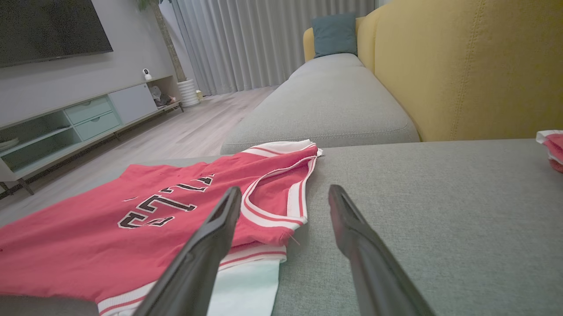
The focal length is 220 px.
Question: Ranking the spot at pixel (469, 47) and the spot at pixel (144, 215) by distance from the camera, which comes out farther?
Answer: The spot at pixel (469, 47).

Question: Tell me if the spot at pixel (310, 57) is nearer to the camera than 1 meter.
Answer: No.

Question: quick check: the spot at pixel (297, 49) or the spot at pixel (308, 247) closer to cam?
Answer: The spot at pixel (308, 247).

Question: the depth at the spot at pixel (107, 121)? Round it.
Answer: Approx. 2.0 meters.

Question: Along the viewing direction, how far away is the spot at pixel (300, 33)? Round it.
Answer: Approx. 3.1 meters.

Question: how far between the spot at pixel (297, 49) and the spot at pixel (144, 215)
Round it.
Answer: Approx. 3.6 meters.

